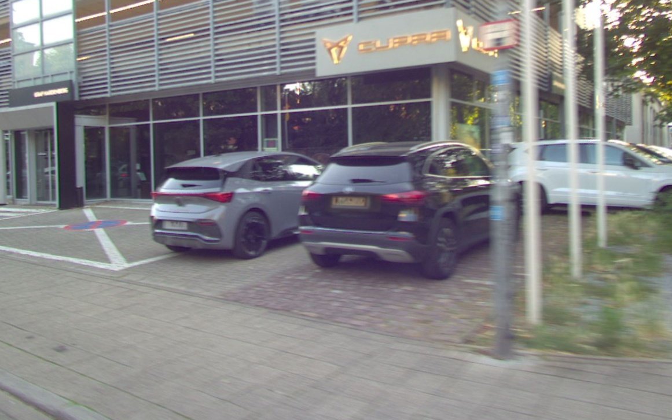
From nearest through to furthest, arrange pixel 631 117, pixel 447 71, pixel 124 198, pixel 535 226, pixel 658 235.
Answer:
pixel 658 235 → pixel 535 226 → pixel 447 71 → pixel 124 198 → pixel 631 117

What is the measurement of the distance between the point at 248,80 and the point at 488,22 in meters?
11.3

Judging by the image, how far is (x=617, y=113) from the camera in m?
36.1

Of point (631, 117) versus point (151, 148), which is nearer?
point (151, 148)

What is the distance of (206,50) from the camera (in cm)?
1447

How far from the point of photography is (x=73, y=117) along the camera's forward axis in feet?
55.9

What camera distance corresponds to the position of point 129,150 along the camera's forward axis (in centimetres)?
1901

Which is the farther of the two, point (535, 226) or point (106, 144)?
point (106, 144)

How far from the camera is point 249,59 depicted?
13836 mm

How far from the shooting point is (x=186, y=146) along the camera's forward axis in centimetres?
3766

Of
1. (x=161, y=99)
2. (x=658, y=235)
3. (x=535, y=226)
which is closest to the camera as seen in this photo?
(x=658, y=235)

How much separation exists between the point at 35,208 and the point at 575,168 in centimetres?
1590

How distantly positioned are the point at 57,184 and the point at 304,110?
7.82 m

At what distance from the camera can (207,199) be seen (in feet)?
26.7

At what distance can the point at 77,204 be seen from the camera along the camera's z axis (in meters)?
16.9

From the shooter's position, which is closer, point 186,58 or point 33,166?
point 186,58

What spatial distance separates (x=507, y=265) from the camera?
7.69m

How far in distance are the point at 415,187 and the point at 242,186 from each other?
298 centimetres

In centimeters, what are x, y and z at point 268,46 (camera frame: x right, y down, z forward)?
(-163, -381, 1355)

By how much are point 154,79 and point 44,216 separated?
4.88 m

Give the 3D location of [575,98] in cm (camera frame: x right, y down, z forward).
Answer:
(942, -431, 2308)

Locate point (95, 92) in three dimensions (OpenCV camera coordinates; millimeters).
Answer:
(-7805, -3685, 18104)

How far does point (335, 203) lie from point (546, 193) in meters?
6.92
